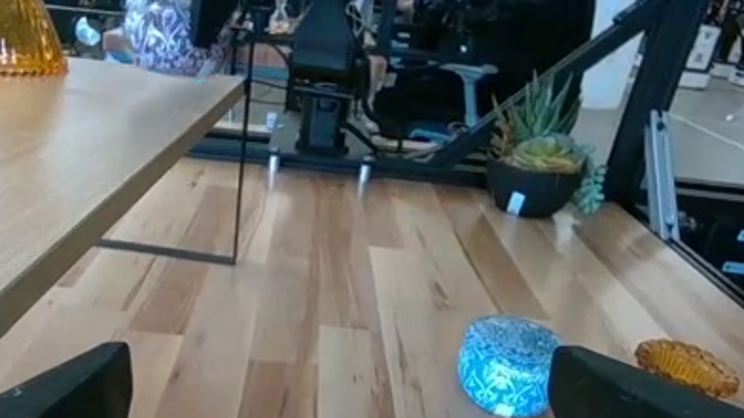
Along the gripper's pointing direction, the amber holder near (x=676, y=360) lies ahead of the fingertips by 134 mm.
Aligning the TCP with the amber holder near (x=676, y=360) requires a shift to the right.
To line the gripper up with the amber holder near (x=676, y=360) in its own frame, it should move 154 mm to the right and 66 mm down.
